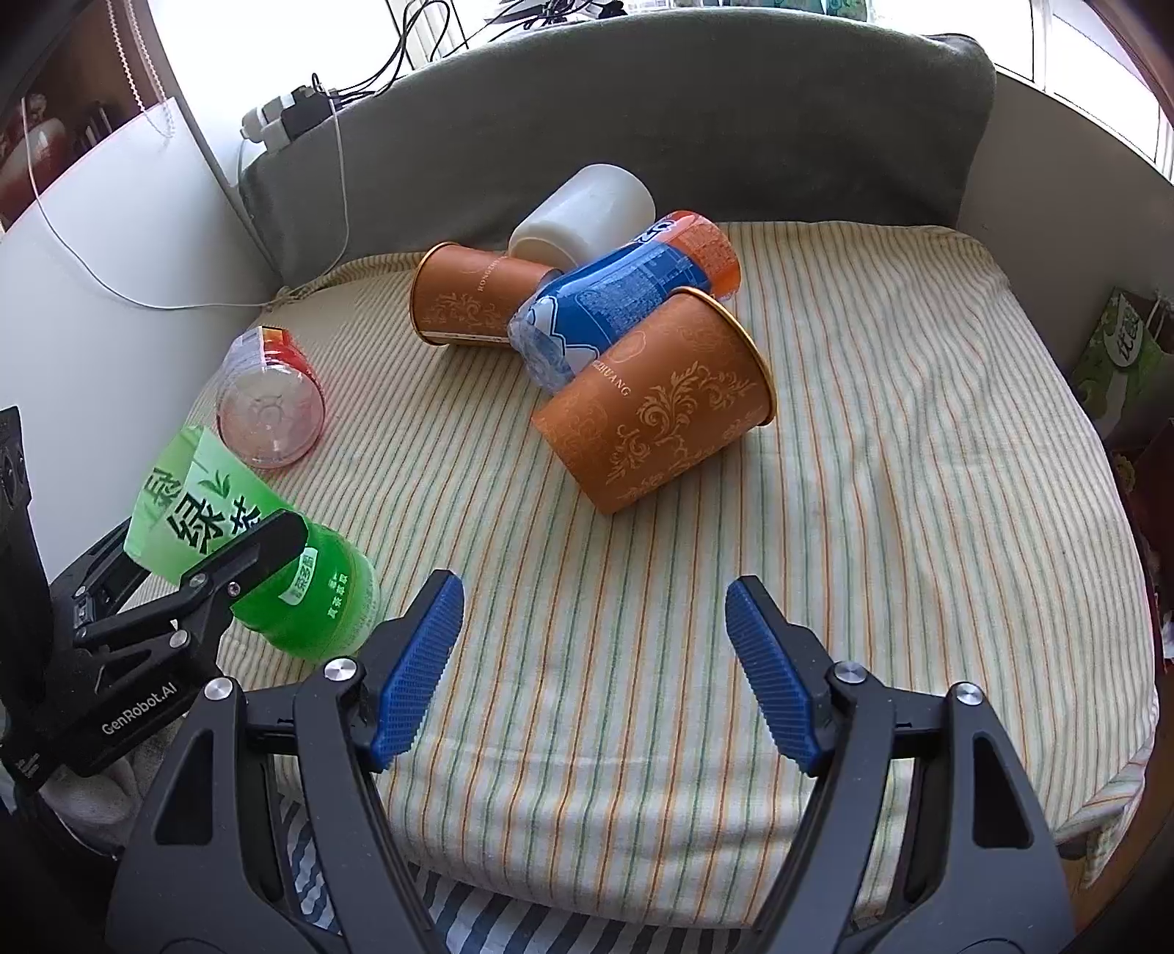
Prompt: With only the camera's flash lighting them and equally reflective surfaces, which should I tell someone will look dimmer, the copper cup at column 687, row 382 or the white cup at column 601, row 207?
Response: the white cup

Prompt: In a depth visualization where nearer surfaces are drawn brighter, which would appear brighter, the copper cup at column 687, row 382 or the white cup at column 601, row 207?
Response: the copper cup

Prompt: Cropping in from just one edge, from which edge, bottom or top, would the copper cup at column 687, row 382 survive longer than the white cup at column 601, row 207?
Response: top

